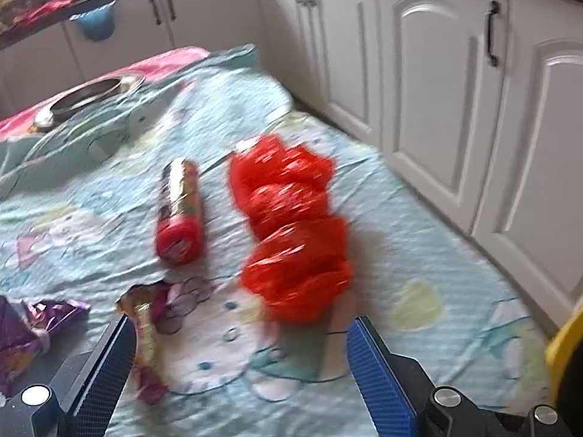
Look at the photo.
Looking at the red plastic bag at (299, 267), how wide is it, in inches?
I'd put it at 2.5 in.
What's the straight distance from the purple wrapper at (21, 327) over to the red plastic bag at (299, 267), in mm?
approx 173 mm
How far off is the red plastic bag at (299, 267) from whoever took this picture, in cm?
Depth: 19.0 cm.
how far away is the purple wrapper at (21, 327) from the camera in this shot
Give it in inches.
Roughly 7.7 in from the viewpoint.
